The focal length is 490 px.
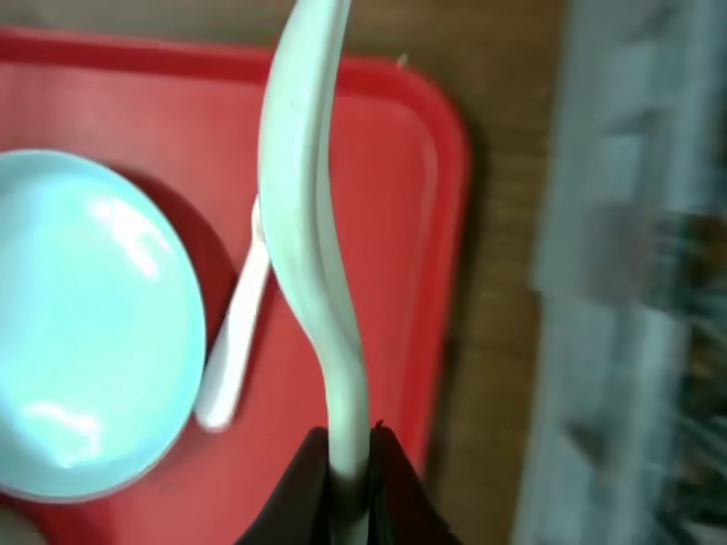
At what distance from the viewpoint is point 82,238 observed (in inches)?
10.42

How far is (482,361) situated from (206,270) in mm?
153

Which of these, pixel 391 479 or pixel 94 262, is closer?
pixel 391 479

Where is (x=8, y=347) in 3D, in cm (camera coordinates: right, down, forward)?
(-20.5, 4.3, 27.5)

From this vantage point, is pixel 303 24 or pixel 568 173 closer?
pixel 303 24

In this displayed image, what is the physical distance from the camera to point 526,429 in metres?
0.25

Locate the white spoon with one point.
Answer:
(318,242)

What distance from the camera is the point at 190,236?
261 mm

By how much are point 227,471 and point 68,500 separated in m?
0.09

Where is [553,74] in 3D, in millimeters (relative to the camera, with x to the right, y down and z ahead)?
(92, -96, 240)

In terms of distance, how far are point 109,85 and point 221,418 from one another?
0.620 ft

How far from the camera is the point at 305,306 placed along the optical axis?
0.263 feet

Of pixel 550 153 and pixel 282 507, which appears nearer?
pixel 282 507

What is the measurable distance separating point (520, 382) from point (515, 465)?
1.72 inches

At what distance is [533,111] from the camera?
0.793 feet

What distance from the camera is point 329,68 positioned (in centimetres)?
7.2

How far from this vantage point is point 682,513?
0.24m

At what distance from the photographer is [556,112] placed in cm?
24.0
